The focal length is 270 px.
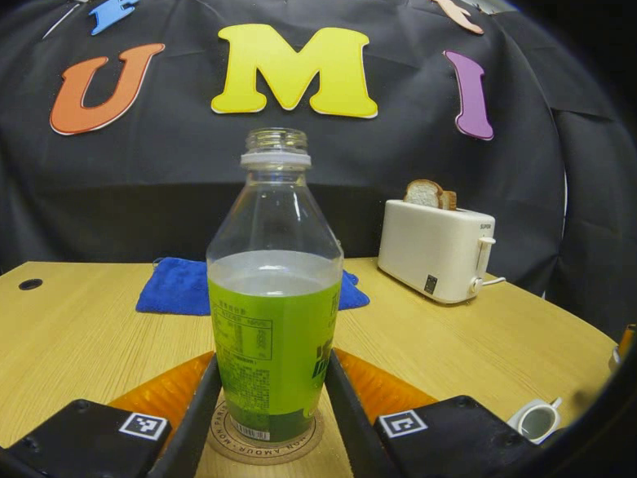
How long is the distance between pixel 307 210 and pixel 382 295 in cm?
33.1

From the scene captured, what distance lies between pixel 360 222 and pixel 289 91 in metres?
0.325

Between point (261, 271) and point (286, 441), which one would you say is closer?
point (261, 271)

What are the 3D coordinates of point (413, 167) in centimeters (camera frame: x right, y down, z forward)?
(21.1, -17.4, 51.8)

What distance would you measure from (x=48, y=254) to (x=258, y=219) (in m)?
0.632

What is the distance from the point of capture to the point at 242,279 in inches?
3.35

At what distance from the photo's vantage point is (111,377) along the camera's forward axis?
0.138 m

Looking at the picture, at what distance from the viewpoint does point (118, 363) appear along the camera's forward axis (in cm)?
15.8

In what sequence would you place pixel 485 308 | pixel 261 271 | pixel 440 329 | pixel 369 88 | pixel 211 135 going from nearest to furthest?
pixel 261 271 < pixel 440 329 < pixel 485 308 < pixel 211 135 < pixel 369 88

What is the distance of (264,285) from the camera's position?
0.276ft

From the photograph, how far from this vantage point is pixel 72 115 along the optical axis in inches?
11.30

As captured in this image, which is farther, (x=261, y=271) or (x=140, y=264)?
(x=140, y=264)

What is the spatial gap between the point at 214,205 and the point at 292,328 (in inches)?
15.65

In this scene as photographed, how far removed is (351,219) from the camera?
514 millimetres

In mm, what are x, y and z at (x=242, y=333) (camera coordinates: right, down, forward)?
(-27, 40, 86)

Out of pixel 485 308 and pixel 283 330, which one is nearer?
pixel 283 330

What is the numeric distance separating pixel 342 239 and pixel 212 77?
455mm

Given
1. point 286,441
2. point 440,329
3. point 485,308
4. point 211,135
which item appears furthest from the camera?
point 211,135

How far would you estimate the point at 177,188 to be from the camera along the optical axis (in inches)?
15.72

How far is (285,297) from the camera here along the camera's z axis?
0.084m

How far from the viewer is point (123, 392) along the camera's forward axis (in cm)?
12.7

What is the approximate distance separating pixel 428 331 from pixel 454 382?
100 mm

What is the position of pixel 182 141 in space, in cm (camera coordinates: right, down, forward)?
(-23.4, -20.4, 38.3)
